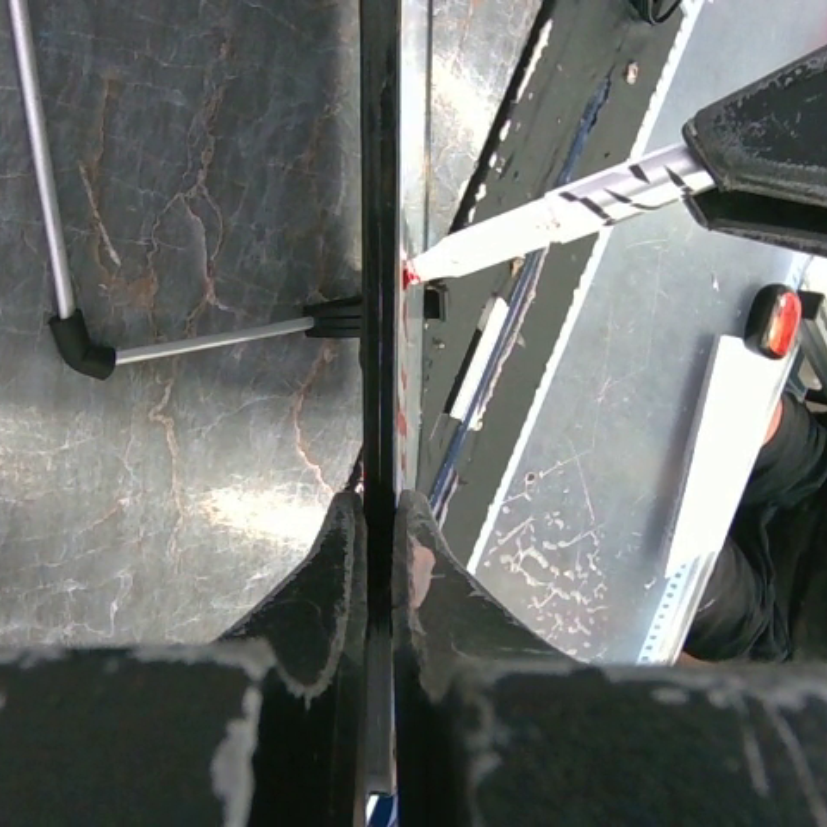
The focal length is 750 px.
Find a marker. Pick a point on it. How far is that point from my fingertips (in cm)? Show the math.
Where the fingertips would meet: at (383, 509), depth ≈ 14.9 cm
Marker: at (641, 185), depth ≈ 13.3 cm
Ahead = object depth - fingertip depth = 13.3 - 14.9 = -1.6 cm
Right of the fingertips ≈ 4.6 cm
Down from the fingertips ≈ -6.0 cm
Total distance = √(ahead² + right² + down²) = √((-1.6)² + 4.6² + (-6.0)²) = 7.7 cm
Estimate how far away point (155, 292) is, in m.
0.262
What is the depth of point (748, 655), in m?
1.032
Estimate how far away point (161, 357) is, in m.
0.271
